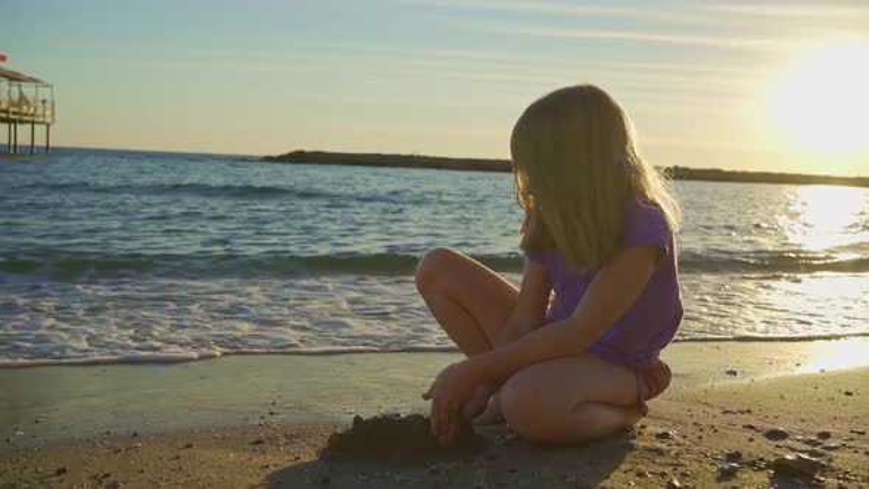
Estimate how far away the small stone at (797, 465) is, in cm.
240.4
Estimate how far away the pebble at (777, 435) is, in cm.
285.0
